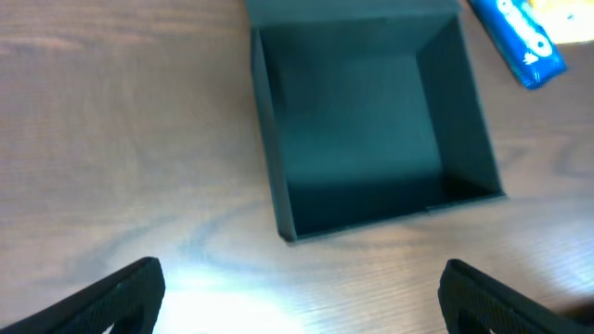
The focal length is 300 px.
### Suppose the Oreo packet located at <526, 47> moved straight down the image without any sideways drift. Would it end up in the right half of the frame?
Yes

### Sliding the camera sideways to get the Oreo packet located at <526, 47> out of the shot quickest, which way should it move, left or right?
Left

